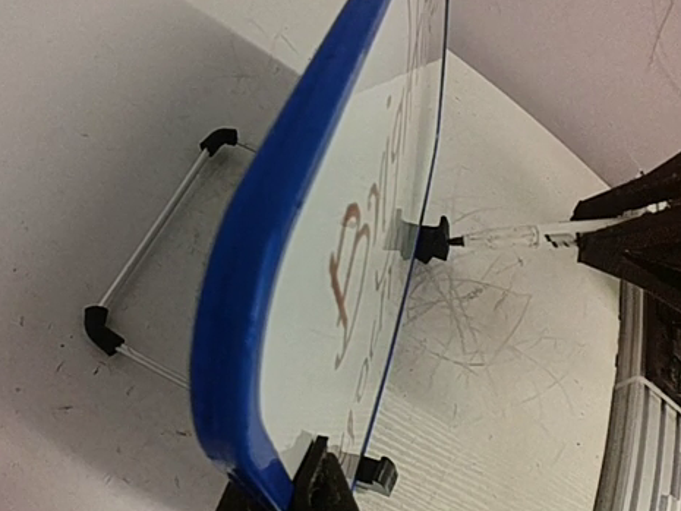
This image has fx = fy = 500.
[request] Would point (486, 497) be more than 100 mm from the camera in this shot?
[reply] yes
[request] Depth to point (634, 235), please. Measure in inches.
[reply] 6.6 in
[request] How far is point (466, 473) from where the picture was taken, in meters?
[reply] 0.278 m
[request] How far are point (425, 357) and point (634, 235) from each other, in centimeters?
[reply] 16.3 cm
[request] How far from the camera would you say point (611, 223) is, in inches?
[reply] 7.0 in
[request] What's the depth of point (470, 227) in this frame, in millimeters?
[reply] 382 mm
